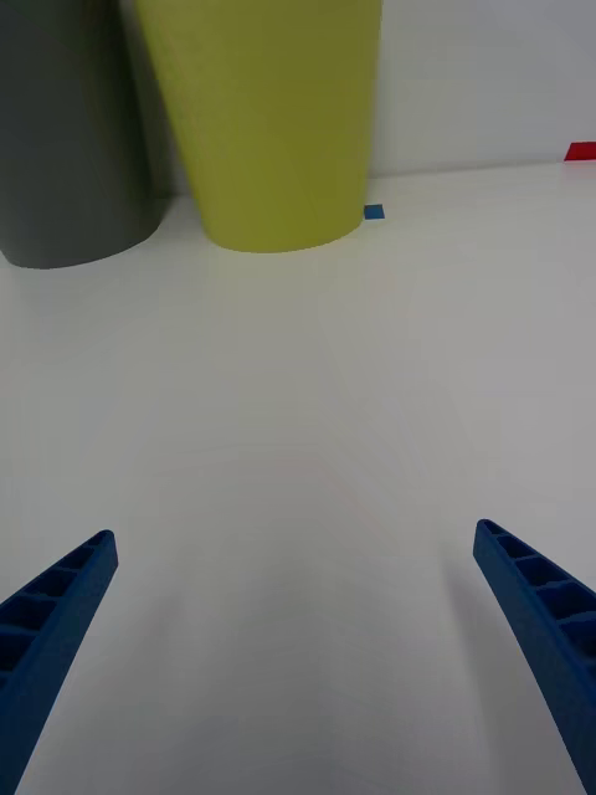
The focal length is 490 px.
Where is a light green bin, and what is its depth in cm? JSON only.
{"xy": [268, 112], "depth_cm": 35.0}
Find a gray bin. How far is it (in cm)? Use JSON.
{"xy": [70, 126], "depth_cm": 37.4}
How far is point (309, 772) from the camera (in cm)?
14.2
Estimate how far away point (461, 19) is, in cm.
45.5
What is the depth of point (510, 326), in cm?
31.0
